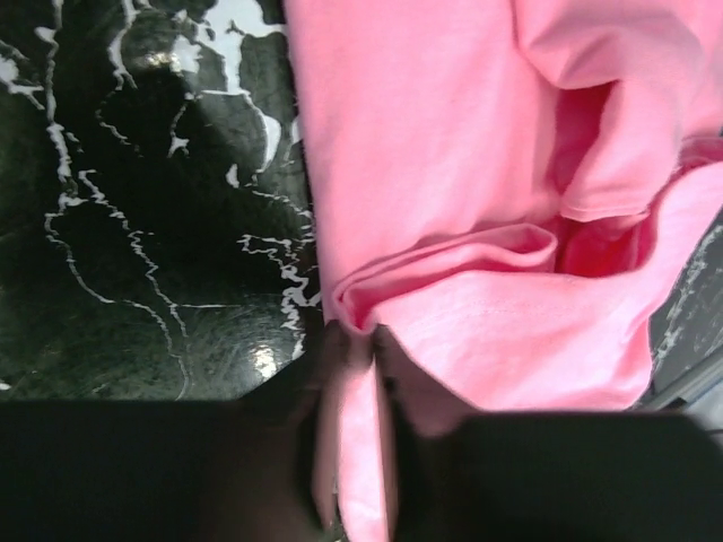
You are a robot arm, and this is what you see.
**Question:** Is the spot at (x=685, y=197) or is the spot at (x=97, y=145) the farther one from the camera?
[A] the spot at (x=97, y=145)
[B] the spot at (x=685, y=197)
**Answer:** [B]

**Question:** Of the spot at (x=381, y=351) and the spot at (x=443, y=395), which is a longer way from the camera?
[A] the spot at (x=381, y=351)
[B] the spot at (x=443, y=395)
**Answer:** [A]

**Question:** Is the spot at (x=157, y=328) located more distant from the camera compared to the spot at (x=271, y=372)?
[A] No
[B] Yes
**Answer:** [A]

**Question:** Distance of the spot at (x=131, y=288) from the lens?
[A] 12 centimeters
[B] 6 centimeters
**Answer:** [A]

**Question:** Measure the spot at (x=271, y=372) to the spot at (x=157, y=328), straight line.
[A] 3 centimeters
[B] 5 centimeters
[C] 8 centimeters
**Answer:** [B]

